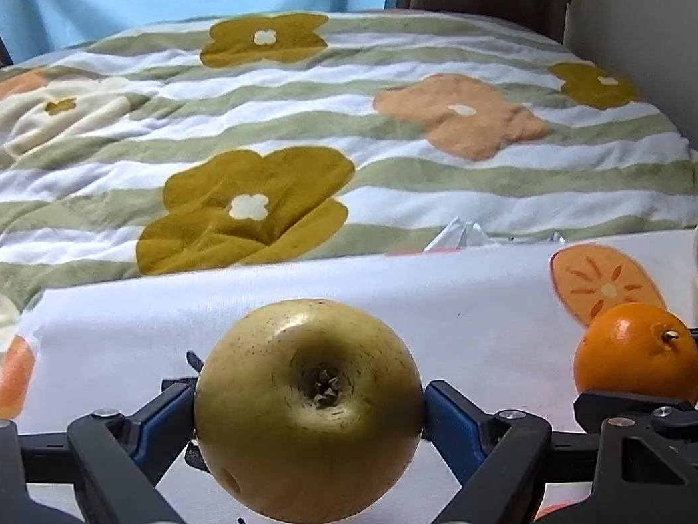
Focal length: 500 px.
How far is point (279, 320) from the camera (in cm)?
12.9
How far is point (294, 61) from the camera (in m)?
0.90
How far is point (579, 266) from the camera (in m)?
0.28
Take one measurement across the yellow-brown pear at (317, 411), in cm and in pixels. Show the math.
Real span ≈ 6.1 cm
Edges: (194, 411), (424, 411)
Span in pixels = 424 - 194 = 230 px
